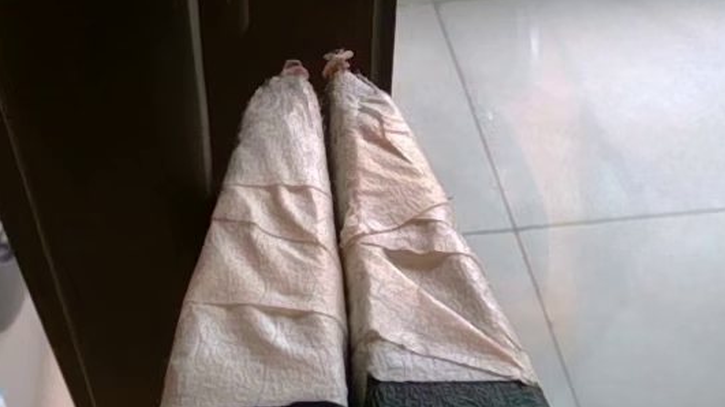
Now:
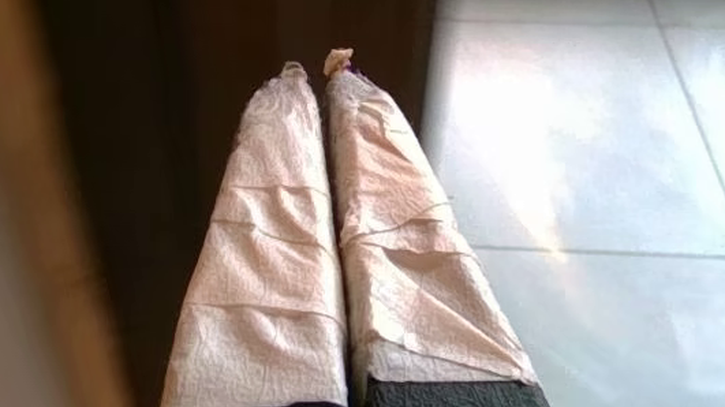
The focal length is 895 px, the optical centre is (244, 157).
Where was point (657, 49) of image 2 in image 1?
[432, 27]
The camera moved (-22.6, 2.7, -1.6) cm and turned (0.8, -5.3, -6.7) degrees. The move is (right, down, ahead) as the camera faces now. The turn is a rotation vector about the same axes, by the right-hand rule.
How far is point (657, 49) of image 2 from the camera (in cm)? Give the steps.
In image 1: (432, 27)
Lens distortion: small
With the camera's turn undone = (432, 27) rotated by (-0.8, 5.3, 6.7) degrees = (533, 65)
Disparity in x = 533 - 657 = -124 px
Pixels from centre = 533 - 244 = 289 px
Depth = (focal length · move right - pixels from centre · move ahead) / disparity = (895 · (-22.6) - 289 · (-1.6)) / (-124) = (-20227 - (-462.4)) / (-124) = -19764.6 / (-124) = 159.4 cm
